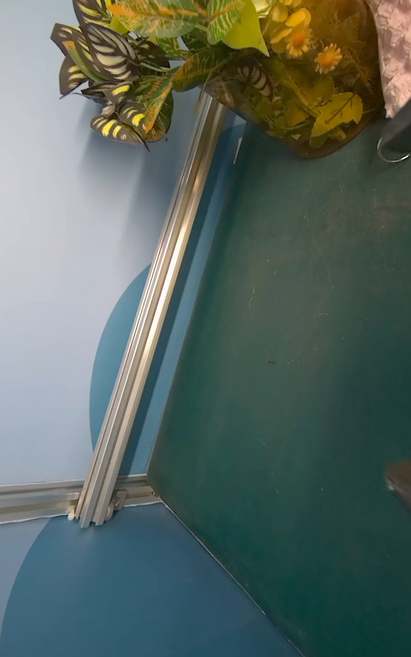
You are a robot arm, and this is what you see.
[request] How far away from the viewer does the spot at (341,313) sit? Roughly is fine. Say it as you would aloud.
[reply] thirty-two centimetres
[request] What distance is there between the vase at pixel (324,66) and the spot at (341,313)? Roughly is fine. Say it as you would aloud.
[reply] twenty-four centimetres
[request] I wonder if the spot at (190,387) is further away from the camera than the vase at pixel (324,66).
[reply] yep
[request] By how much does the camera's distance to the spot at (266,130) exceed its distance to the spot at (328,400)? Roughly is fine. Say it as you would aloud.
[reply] five centimetres
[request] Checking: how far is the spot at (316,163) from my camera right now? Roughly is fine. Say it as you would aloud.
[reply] thirty-nine centimetres
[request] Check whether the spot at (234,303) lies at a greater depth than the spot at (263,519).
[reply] yep
